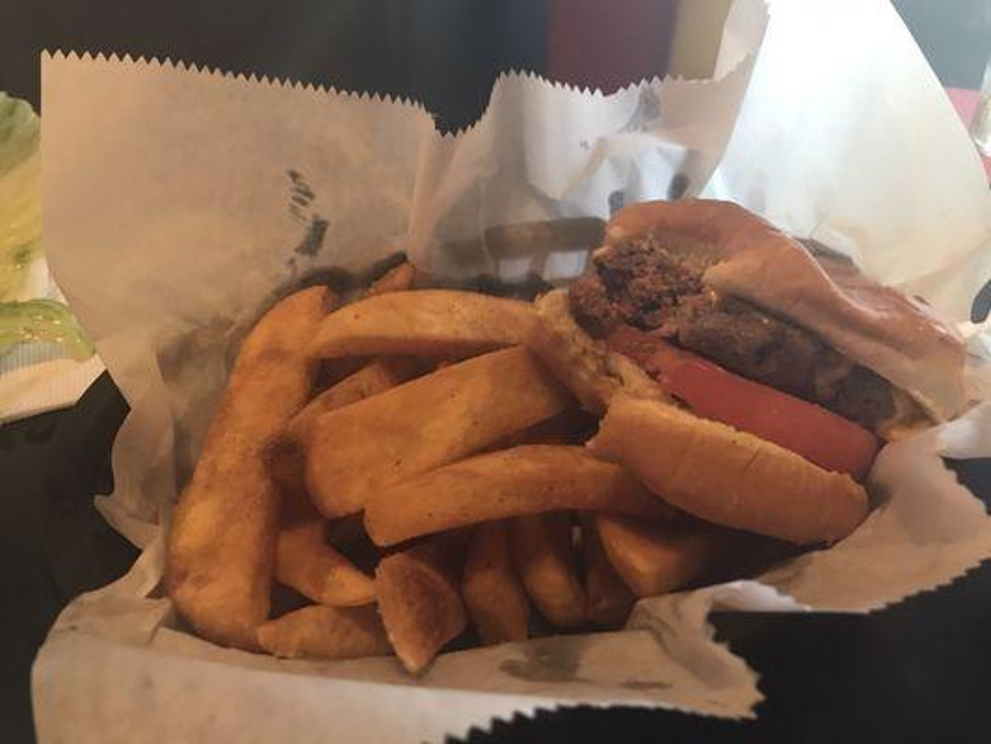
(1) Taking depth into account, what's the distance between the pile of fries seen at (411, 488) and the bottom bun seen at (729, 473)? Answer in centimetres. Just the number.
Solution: 7.9
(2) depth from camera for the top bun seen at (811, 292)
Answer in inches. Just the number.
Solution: 16.2
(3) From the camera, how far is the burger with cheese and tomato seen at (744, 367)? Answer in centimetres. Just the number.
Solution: 41.1
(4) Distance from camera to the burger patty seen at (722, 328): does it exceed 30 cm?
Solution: yes
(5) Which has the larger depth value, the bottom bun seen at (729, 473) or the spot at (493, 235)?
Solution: spot at (493, 235)
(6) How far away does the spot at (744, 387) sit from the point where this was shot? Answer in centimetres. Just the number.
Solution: 40.7
